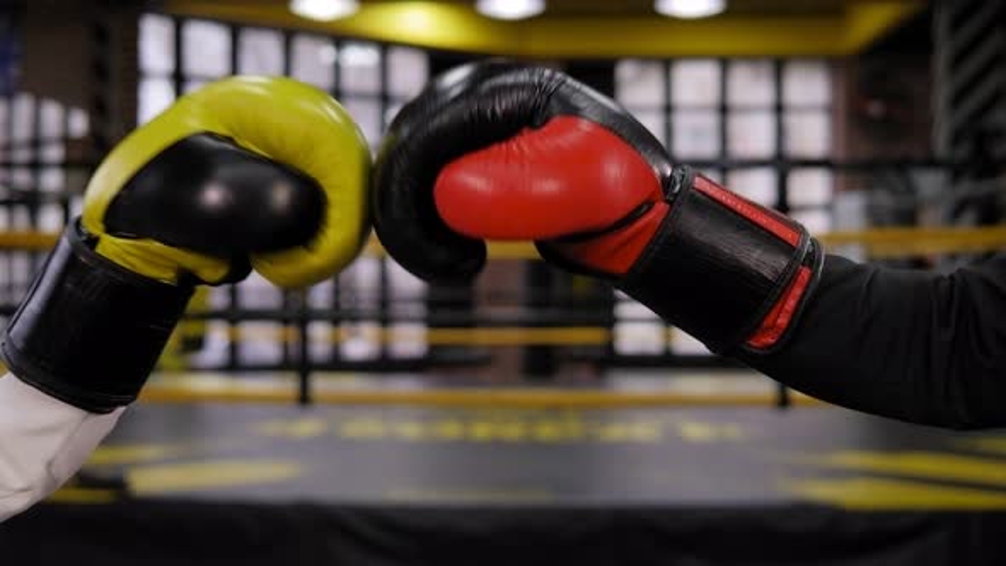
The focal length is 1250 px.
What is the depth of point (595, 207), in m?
0.742
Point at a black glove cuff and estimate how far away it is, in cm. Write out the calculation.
Location: (725, 266)
Opposite edges: (643, 253), (812, 283)
Size in pixels = √((812 − 643)² + (283 − 253)²) = 172 px
Actual size ≈ 10.6 cm
Depth = focal length × actual size ÷ size in pixels = 1250 × 10.6 ÷ 172 = 77.0 cm
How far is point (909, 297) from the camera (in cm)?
78.1
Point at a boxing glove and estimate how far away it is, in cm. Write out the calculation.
Location: (585, 205)
Opposite edges: (391, 130), (810, 290)
Size in pixels = √((810 − 391)² + (290 − 130)²) = 449 px
Actual size ≈ 27.7 cm
Depth = focal length × actual size ÷ size in pixels = 1250 × 27.7 ÷ 449 = 77.1 cm
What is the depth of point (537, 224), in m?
0.739
